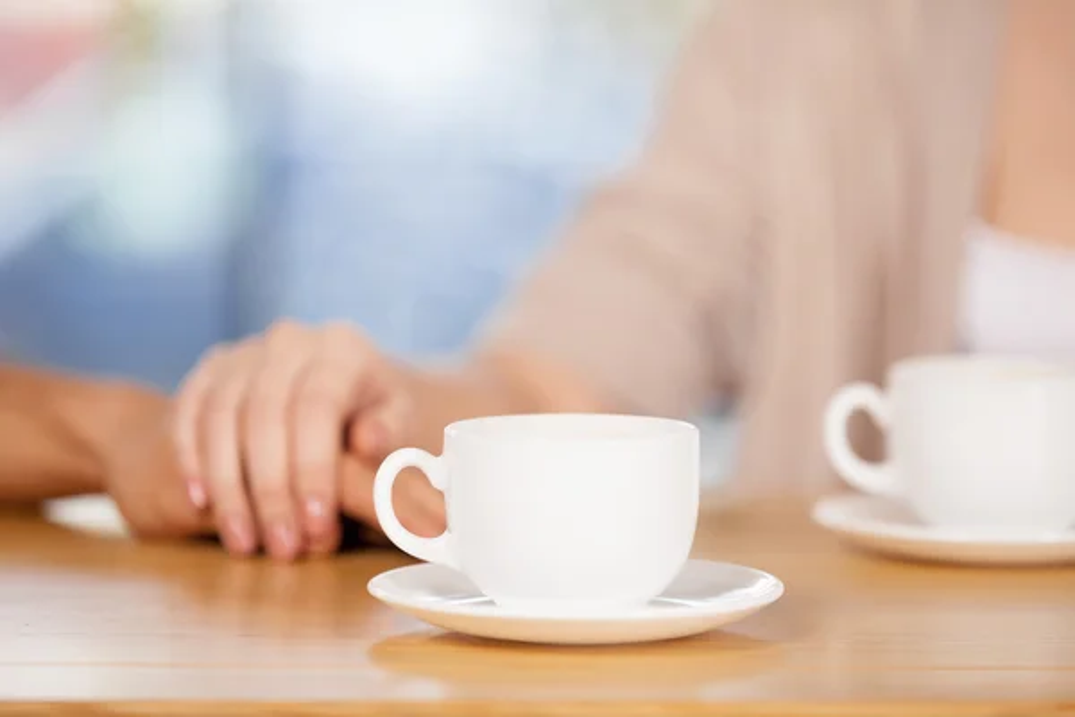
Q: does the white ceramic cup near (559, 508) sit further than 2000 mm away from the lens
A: No
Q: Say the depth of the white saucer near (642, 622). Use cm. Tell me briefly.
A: From where the picture was taken, the white saucer near (642, 622) is about 80.2 cm away.
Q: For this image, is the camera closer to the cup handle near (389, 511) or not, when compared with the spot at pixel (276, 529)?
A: Yes
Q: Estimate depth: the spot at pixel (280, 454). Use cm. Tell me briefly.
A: From the viewpoint of this photo, the spot at pixel (280, 454) is 103.1 cm away.
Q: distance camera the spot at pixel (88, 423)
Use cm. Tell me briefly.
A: The spot at pixel (88, 423) lies at roughly 119.9 cm from the camera.
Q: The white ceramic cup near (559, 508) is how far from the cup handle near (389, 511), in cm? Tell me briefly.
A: Straight-line distance, the cup handle near (389, 511) to the white ceramic cup near (559, 508): 8.4 cm.
